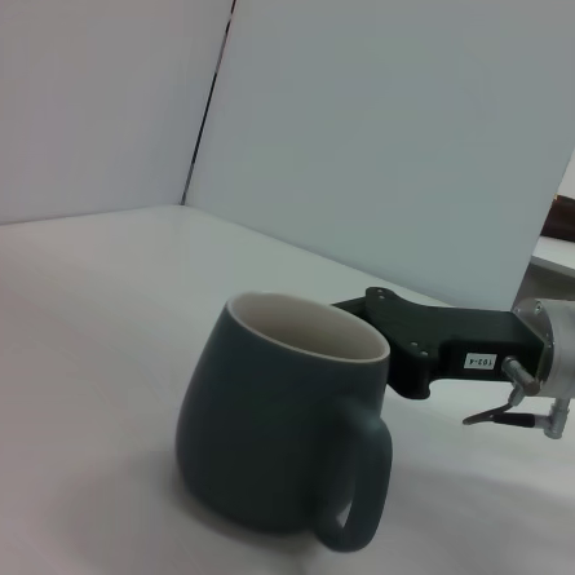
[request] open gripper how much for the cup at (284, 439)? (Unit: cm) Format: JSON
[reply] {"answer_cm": 9.7}
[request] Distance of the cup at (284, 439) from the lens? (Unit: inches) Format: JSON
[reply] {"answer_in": 13.1}
